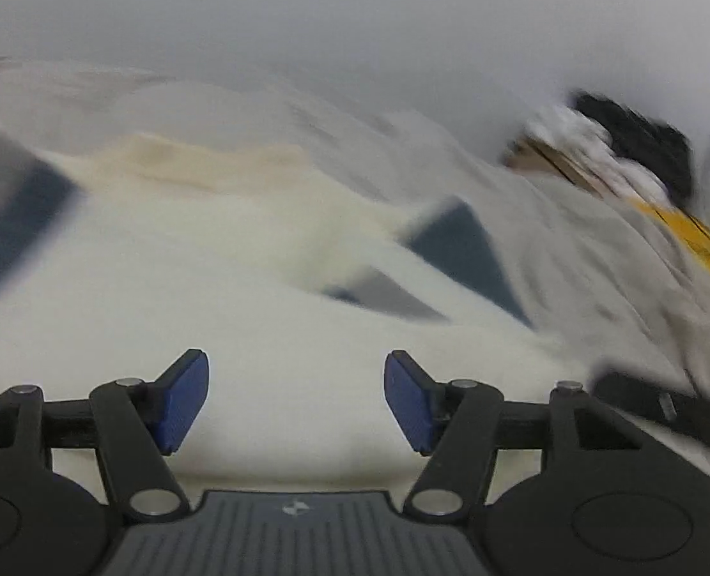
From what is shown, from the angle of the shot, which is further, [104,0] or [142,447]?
[104,0]

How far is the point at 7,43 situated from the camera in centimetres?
94.0

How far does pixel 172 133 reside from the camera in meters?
0.49

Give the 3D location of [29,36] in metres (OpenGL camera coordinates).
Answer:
(-0.885, 0.688, -0.944)

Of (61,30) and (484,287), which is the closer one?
(484,287)

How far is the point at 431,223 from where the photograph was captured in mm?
422

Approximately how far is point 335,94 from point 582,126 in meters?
0.61

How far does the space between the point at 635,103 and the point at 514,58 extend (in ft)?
1.35

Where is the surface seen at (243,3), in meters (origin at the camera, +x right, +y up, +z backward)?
(-0.252, 0.677, -0.964)

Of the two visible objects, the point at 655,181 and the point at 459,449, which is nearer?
the point at 459,449

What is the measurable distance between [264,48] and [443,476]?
1164 mm

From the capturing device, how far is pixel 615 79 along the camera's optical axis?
1072mm

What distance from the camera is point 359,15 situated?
3.254 ft

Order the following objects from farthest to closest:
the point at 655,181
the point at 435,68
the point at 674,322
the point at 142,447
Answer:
the point at 435,68 > the point at 655,181 > the point at 674,322 > the point at 142,447

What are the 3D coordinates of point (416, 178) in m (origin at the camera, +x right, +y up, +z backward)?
(0.080, 0.137, -0.586)

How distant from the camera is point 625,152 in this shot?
0.99 metres

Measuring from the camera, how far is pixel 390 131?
666 millimetres

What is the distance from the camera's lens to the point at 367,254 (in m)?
0.40

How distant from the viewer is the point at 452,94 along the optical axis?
111.2 centimetres

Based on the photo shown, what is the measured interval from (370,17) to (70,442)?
3.729 feet

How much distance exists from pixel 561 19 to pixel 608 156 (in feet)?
1.23

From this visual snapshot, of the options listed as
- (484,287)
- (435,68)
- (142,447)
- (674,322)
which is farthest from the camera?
(435,68)

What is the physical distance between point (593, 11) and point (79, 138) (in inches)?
47.25
